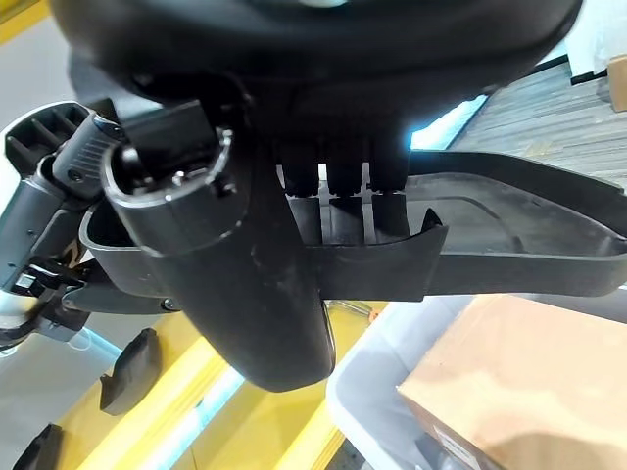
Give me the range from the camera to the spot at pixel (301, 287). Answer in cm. 7.2cm.
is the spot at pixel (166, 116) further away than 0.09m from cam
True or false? False.
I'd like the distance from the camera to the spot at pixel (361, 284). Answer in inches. 3.7in.
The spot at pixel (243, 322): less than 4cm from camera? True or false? False.
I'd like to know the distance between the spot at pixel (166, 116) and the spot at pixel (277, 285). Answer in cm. 4.0cm.
